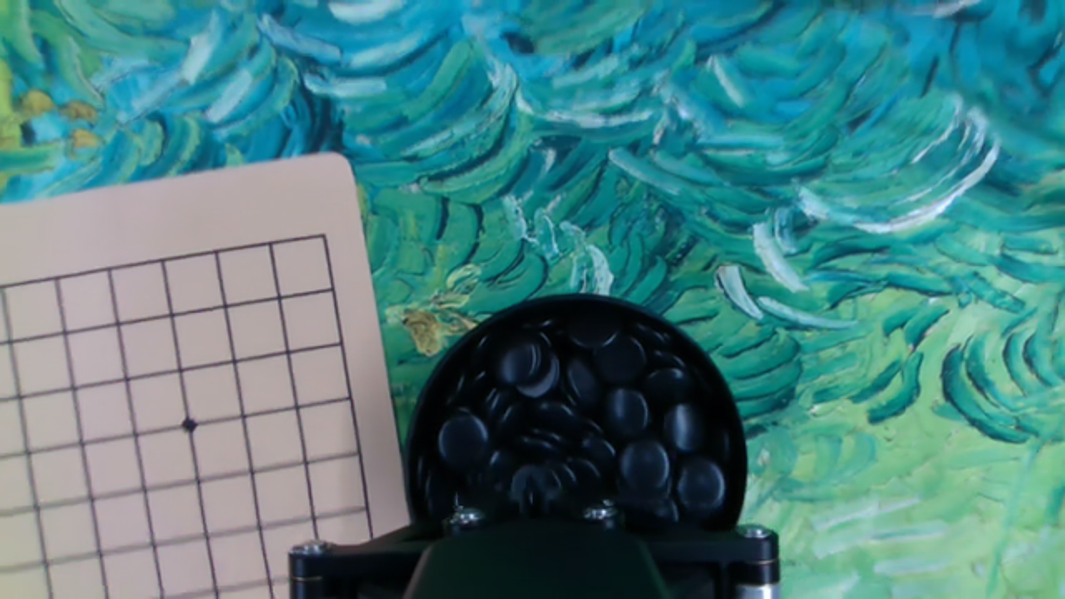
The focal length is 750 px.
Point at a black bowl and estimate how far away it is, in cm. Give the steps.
Pixel: (578, 406)
Opposite edges: (418, 404), (737, 415)
Apparent size = √((737 − 418)² + (415 − 404)²) = 319 px
Physical size ≈ 12.3 cm
Distance from the camera = focal length × physical size ÷ apparent size = 750 × 12.3 ÷ 319 = 28.9 cm
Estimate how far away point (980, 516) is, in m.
0.338
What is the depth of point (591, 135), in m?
0.333
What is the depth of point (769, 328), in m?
0.335
